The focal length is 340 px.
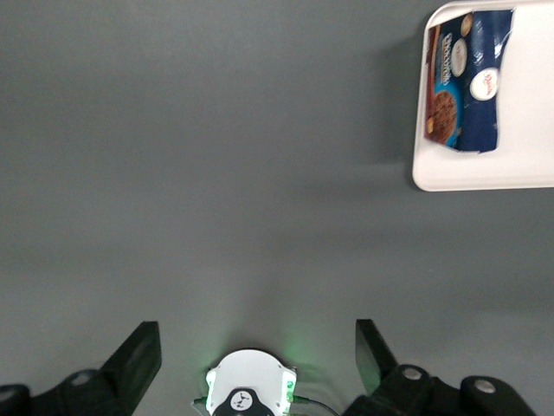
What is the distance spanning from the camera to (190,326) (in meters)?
0.677

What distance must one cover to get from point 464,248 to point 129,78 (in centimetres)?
62.3

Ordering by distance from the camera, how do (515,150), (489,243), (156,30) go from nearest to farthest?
(156,30), (515,150), (489,243)

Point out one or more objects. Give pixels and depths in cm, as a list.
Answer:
- box (467, 78): 38.9 cm

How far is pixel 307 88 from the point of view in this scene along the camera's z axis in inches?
19.99

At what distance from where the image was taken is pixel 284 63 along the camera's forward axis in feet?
1.628

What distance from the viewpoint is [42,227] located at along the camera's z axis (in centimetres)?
60.9

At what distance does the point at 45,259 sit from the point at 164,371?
33.3cm

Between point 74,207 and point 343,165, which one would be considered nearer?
point 343,165

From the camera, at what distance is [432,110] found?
1.584ft

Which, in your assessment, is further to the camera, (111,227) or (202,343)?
(202,343)

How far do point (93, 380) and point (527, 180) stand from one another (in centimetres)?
64.2

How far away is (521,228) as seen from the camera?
573 mm

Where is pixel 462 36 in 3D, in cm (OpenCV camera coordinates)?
(21.3, -20.4, 38.8)

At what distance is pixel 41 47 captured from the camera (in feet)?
1.645

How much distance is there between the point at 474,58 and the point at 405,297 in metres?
0.422

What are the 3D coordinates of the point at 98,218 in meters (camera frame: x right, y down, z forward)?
(-0.325, 0.011, 0.599)

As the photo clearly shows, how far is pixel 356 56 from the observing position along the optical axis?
1.605 ft
